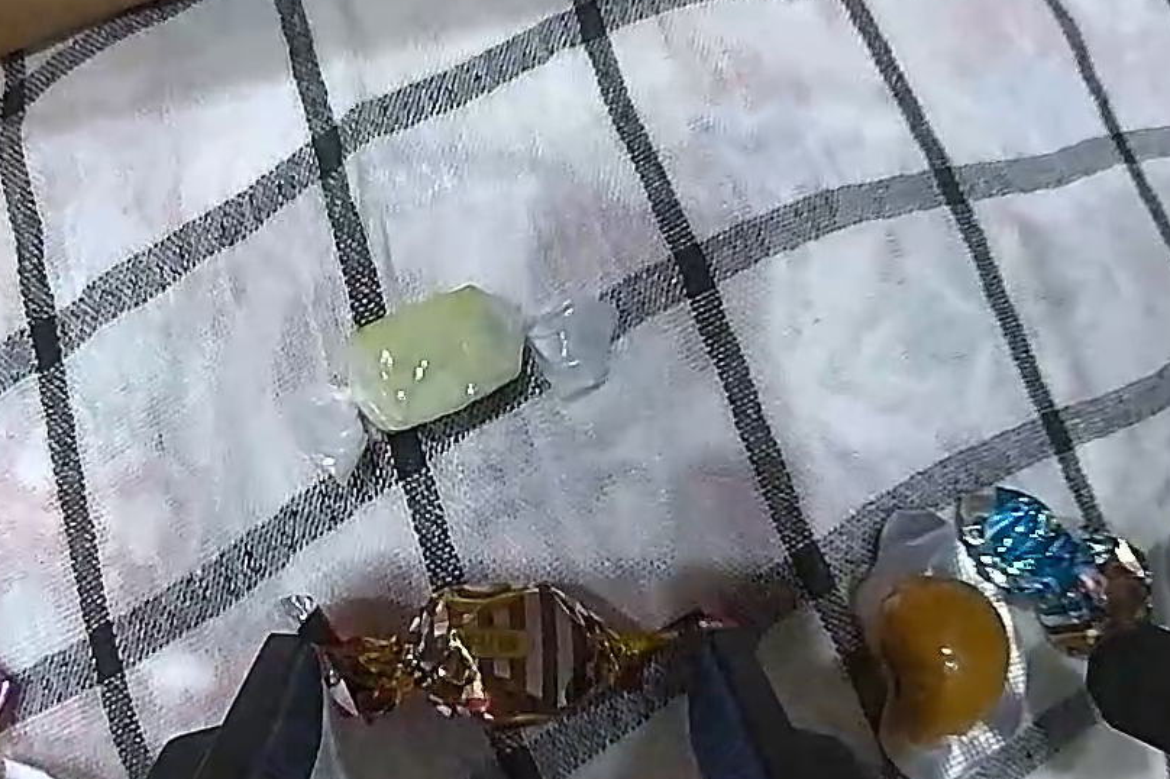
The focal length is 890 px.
- If the gripper ignored the item closer to the image's bottom edge, which of the amber jelly cup @ (944,656) or the pale green candy @ (438,359) would it pick?
[A] the amber jelly cup
[B] the pale green candy
- [B] the pale green candy
- To widen the gap between the pale green candy @ (438,359) and the amber jelly cup @ (944,656) by moving only the amber jelly cup @ (944,656), should it be shoved right or left in the image?
[A] right
[B] left
- [A] right
- In image terms, which way, left or right, should the gripper shift to go from the brown-and-gold wrapped candy @ (517,656) over to the amber jelly cup @ (944,656)?
[A] left
[B] right
- [B] right
